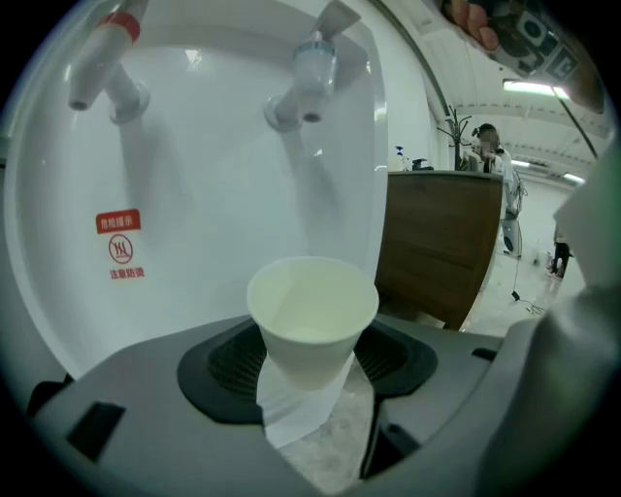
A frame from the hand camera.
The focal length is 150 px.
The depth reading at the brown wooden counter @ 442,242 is 44 centimetres.
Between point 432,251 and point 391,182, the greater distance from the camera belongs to point 391,182.
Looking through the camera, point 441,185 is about 40 centimetres away.
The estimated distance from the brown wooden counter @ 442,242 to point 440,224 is 7 centimetres.
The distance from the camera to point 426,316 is 64 centimetres.
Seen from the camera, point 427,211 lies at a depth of 47 centimetres.
